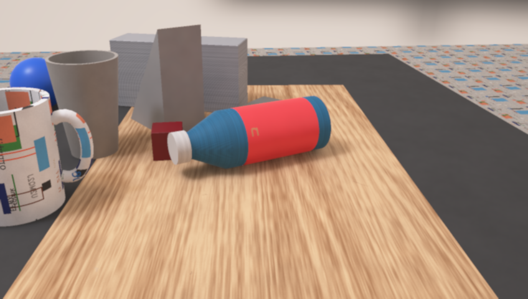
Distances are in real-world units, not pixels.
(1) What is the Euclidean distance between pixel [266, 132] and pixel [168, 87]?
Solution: 14 centimetres
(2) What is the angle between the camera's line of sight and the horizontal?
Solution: 23 degrees
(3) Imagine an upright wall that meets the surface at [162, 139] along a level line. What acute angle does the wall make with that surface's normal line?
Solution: 90 degrees
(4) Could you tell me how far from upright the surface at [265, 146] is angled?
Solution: 7 degrees
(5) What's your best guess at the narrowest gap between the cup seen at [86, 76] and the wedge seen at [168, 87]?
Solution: 4 centimetres
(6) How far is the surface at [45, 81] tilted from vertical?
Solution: 16 degrees
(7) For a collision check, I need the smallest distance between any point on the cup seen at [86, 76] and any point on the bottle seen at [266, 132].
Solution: 7 centimetres
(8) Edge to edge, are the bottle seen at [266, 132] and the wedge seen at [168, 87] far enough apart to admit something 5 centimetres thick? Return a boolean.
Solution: true
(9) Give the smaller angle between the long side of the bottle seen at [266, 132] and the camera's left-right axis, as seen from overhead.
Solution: 28 degrees
